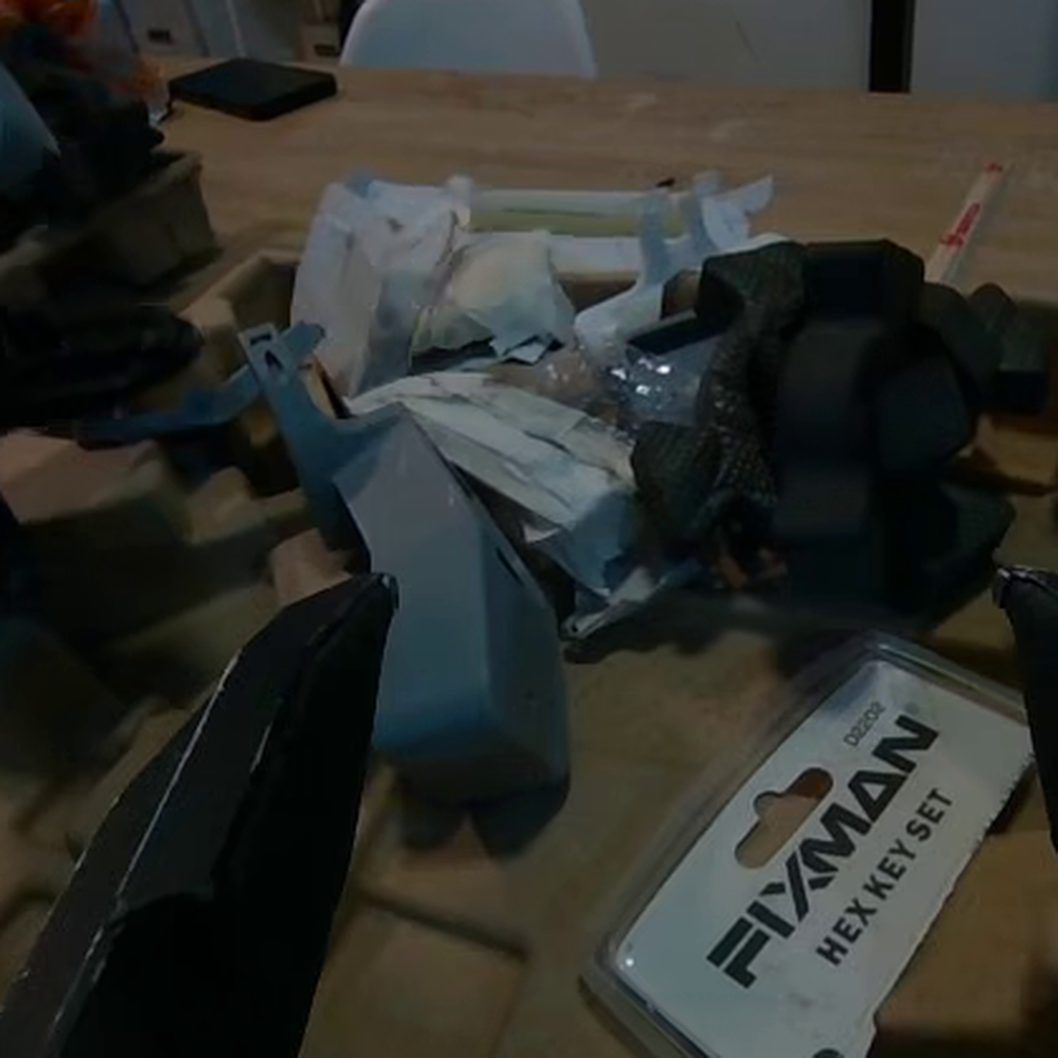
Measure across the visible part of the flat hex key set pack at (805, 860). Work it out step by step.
Actual size ~ 4.4 cm
Opposite edges: (718, 812), (927, 929)
Apparent size = sqrt((927 - 718)**2 + (929 - 812)**2) = 240 px
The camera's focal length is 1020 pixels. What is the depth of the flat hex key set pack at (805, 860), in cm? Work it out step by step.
Depth = focal length * actual size / apparent size = 1020 * 4.4 / 240 = 18.7 cm
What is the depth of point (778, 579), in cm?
25.8
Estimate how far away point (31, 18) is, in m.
0.460
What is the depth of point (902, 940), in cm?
17.5
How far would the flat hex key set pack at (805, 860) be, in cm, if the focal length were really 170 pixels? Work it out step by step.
Depth = focal length * actual size / apparent size = 170 * 4.4 / 240 = 3.1 cm
